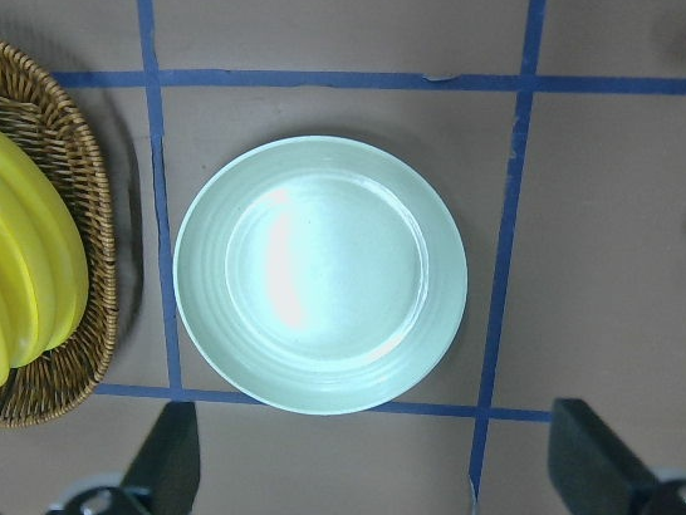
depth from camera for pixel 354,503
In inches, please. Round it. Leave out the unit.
19
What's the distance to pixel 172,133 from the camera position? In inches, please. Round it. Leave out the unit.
15
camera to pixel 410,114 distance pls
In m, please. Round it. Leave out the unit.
0.38
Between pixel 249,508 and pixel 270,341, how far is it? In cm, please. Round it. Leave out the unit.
17
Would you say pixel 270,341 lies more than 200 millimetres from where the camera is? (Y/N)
Y
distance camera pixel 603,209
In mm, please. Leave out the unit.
389
